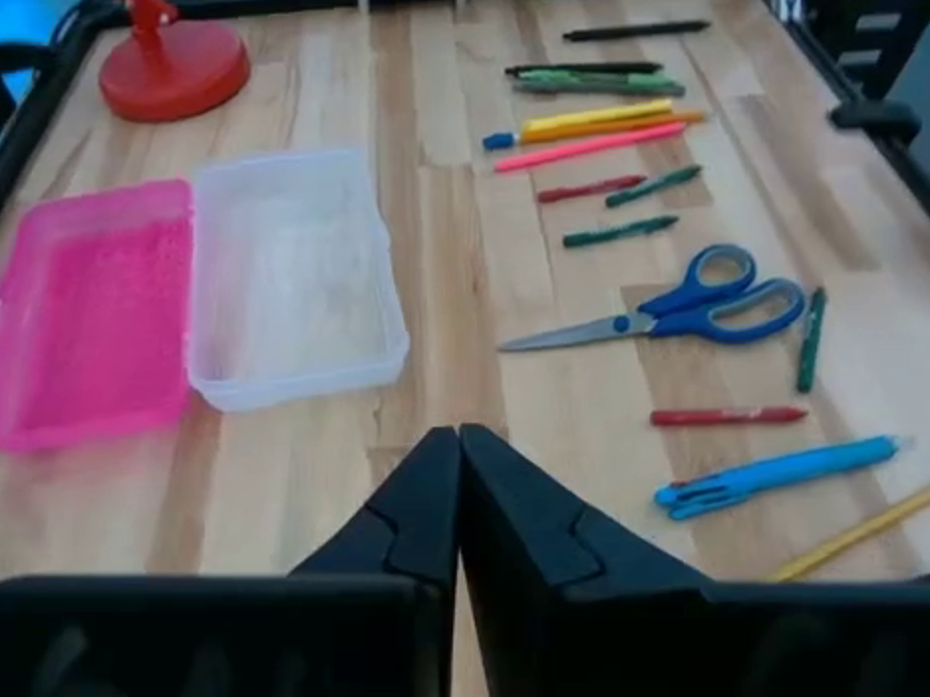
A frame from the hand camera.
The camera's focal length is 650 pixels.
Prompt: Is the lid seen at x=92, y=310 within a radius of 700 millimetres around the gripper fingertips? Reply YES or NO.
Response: YES.

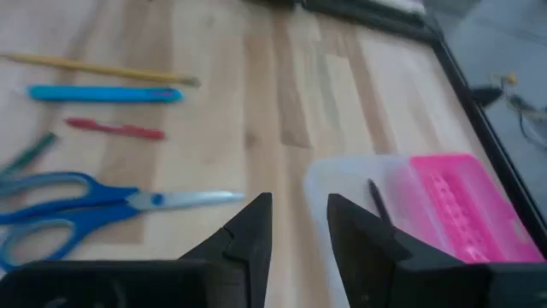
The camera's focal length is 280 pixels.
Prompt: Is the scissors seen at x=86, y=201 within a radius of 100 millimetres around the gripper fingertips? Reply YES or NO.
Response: NO.

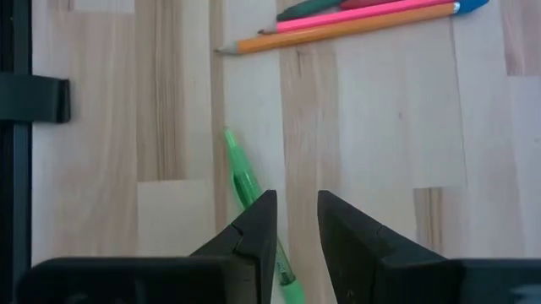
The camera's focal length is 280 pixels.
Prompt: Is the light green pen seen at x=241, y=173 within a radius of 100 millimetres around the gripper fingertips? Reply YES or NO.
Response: YES.

